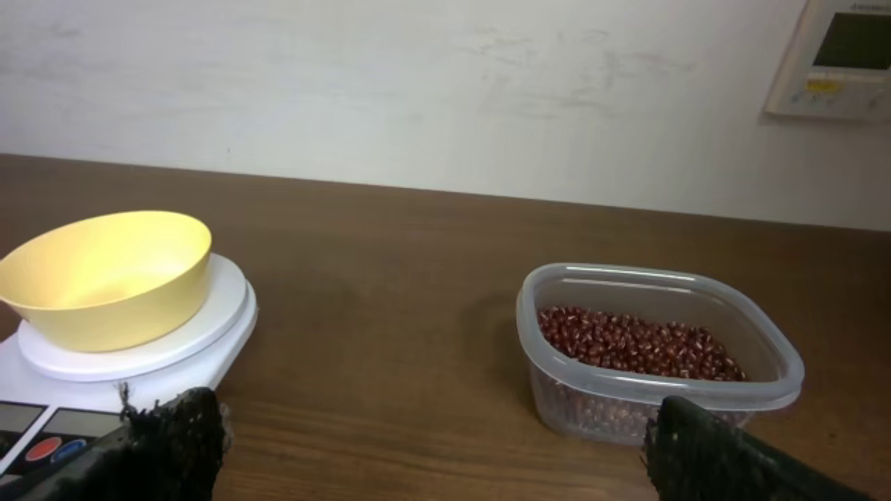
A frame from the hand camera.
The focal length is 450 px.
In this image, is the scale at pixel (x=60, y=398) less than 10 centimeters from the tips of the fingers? No.
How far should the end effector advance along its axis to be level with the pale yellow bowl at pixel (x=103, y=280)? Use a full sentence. Along where the gripper points, the separation between its tips and the pale yellow bowl is 21.9 centimeters.
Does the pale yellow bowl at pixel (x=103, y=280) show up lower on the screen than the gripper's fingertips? No.
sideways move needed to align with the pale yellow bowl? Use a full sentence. The left-right offset of the pale yellow bowl with respect to the end effector is 25.2 centimeters to the left.
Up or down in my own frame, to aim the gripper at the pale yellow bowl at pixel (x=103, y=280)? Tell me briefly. The gripper should go down.
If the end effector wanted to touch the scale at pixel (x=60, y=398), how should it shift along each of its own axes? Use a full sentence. Move the gripper 22.9 centimeters to the left, 12.1 centimeters down and 13.3 centimeters forward.
